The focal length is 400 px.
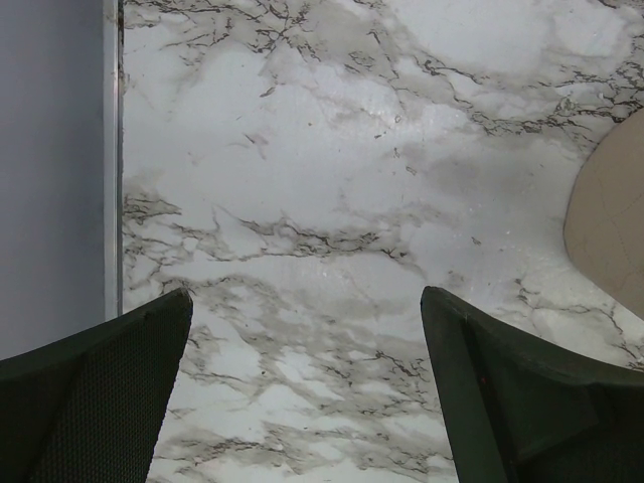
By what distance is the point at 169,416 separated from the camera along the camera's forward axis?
0.28m

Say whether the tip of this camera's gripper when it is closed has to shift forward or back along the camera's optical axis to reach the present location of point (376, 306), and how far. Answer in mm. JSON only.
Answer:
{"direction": "forward", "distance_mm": 90}

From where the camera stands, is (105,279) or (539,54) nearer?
(539,54)

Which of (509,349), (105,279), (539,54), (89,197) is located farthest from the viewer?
(105,279)

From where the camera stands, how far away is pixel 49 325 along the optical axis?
0.827ft

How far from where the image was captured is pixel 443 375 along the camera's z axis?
0.408 ft

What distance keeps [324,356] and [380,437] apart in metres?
0.07

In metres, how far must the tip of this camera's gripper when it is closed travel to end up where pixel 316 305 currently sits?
0.10

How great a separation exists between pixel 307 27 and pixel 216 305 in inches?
6.83

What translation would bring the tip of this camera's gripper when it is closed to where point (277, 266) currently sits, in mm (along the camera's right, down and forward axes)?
(-23, -7, 94)

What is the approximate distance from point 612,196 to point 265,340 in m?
0.20

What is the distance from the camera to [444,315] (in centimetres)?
12.3

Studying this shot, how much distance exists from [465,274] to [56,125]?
10.10 inches

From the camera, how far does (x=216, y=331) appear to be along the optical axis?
0.26 metres

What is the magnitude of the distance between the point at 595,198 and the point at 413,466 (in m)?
0.20

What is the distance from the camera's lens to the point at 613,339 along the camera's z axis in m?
0.22

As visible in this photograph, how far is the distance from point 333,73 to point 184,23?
9.0 centimetres

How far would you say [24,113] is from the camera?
0.702 ft

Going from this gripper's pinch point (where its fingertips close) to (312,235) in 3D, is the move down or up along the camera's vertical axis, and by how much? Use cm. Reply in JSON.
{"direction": "up", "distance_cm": 2.5}

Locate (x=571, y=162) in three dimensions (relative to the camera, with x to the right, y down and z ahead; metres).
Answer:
(0.127, -0.044, 0.203)

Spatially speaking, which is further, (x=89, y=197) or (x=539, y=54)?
(x=89, y=197)

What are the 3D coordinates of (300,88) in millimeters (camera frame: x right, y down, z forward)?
(-14, -88, 217)

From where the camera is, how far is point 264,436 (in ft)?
0.90

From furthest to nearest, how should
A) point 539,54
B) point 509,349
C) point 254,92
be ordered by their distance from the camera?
point 254,92 > point 539,54 > point 509,349

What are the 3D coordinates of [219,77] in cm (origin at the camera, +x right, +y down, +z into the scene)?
(-6.0, -9.6, 22.3)

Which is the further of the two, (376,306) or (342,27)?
(376,306)

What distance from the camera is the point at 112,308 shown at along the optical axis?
283 mm
